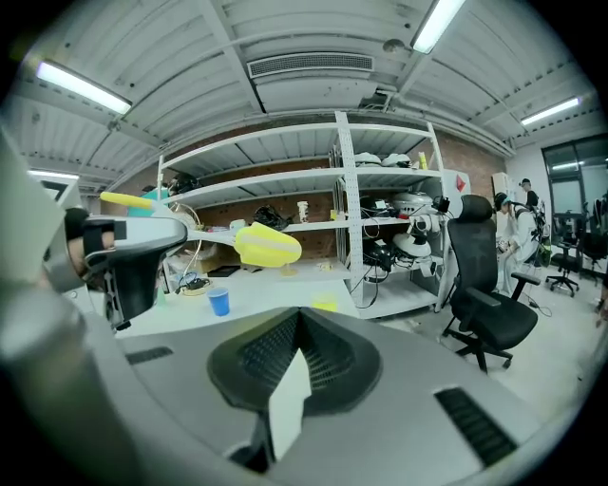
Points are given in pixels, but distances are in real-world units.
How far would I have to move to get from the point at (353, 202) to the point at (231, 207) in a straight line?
154.8 cm
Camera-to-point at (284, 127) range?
104.1 cm
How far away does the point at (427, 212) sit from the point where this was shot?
103.6 cm
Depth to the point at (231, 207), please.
179.8 cm
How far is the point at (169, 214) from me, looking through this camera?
14.0 cm
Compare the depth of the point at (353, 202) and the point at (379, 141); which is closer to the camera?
The point at (353, 202)
